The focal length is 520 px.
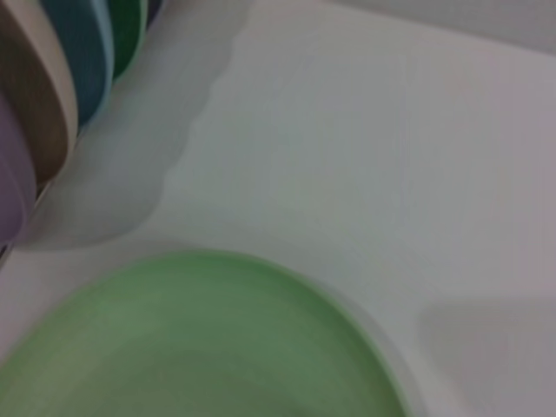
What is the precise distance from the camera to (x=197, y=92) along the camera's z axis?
1.112 ft

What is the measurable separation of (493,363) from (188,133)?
211 mm

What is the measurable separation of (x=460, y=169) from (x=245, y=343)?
0.156 metres

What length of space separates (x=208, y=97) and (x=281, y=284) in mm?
140

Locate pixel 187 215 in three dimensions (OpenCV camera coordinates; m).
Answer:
(-0.054, 0.003, 0.294)

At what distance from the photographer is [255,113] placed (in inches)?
12.96

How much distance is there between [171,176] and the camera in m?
0.308

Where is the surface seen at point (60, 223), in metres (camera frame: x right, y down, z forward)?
(-0.124, 0.008, 0.295)

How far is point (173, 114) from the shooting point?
33.1cm

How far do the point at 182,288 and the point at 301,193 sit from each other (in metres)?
0.086

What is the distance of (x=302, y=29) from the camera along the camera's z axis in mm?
363

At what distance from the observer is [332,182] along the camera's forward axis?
0.302 meters

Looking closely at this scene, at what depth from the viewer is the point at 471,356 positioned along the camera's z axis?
25.1 cm

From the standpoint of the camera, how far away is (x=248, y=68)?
0.348 meters

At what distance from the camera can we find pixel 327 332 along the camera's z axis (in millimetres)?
252

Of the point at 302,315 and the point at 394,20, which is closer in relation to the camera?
the point at 302,315

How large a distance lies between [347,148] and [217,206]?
8.5 centimetres

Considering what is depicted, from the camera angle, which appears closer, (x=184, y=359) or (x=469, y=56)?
(x=184, y=359)

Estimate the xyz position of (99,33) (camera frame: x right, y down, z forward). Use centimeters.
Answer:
(-8.0, -7.7, 23.2)

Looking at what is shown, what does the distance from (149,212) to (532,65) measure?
0.257m

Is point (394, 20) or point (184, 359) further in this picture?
point (394, 20)
